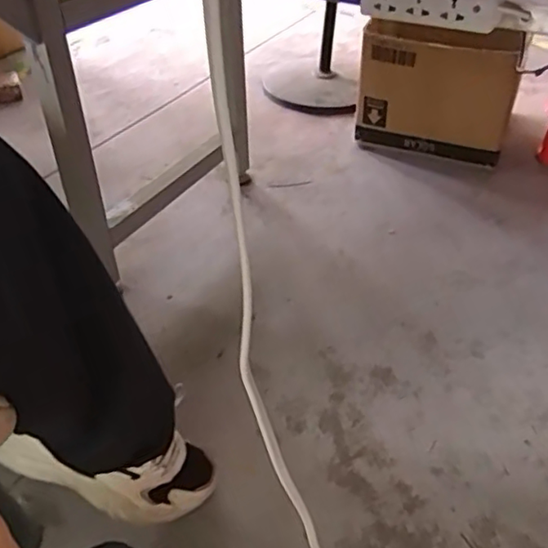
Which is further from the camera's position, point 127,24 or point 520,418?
point 127,24

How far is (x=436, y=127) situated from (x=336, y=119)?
0.31 metres

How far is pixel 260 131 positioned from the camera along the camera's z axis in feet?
4.97

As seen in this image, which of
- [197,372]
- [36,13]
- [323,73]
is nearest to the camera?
[36,13]

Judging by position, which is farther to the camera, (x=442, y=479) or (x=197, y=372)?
(x=197, y=372)

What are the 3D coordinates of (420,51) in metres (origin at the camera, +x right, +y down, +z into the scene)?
(0.321, -0.488, 1.266)

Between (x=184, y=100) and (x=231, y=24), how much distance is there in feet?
1.60

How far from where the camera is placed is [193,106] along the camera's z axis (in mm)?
1577

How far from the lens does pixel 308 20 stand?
221.4 centimetres

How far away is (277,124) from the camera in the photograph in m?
1.57

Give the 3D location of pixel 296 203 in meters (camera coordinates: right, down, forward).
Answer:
(0.049, -0.156, 1.306)

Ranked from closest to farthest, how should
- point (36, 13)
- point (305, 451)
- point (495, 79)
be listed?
point (36, 13) → point (305, 451) → point (495, 79)

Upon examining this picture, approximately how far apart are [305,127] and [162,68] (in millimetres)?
622

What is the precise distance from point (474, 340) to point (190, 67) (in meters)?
1.23

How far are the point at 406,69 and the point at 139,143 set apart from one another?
0.71 metres

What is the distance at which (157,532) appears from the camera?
75.5 cm

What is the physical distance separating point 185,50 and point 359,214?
944 mm

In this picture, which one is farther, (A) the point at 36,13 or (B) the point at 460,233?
(B) the point at 460,233

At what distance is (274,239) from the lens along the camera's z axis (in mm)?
1199

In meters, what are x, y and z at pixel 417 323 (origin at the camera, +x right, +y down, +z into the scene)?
(0.249, 0.085, 1.022)

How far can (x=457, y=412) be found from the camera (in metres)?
0.87

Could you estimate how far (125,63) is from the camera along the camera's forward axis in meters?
1.92

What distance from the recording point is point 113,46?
2078 mm
